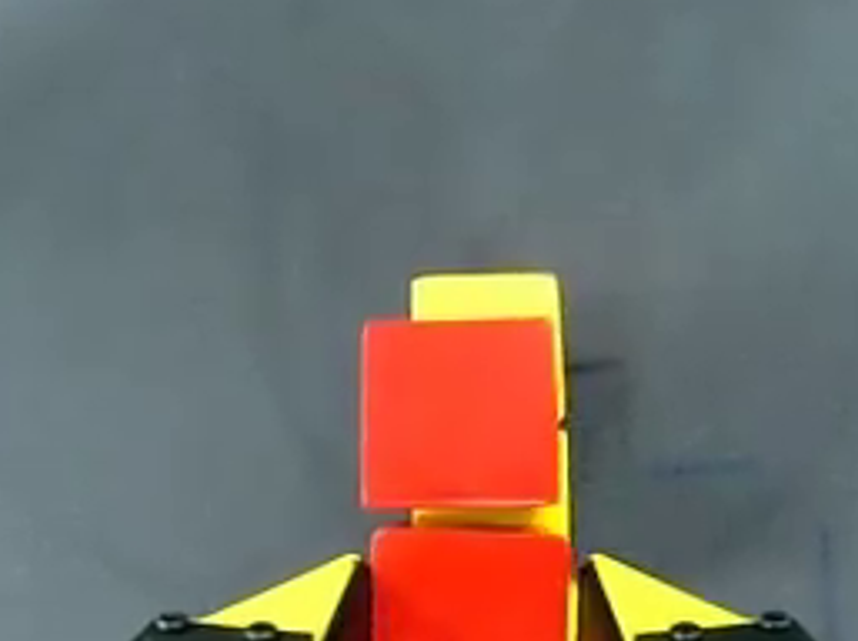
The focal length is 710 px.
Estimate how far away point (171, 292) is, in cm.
23.8
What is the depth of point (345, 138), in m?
0.25
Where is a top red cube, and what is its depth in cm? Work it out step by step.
Position in the image: (459, 398)
Opposite edges: (363, 416), (557, 412)
Apparent size = sqrt((557 - 363)^2 + (416 - 412)^2) = 194 px
Real size ≈ 3.0 cm
Distance from the camera = focal length * real size / apparent size = 710 * 3.0 / 194 = 11.0 cm
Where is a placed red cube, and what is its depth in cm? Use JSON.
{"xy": [465, 599], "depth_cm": 11.3}
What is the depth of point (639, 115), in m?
0.26
